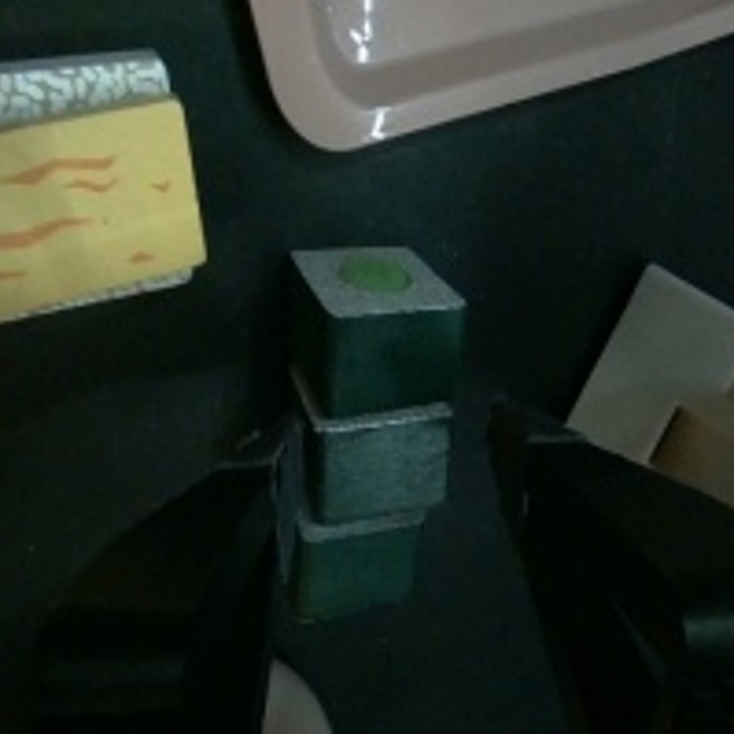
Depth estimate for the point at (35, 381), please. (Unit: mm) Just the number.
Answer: 137
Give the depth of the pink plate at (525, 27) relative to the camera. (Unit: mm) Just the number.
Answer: 161
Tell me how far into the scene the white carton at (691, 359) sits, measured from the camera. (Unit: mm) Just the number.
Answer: 176
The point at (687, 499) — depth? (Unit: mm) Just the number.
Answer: 90
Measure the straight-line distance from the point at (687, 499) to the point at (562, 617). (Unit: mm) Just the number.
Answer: 33
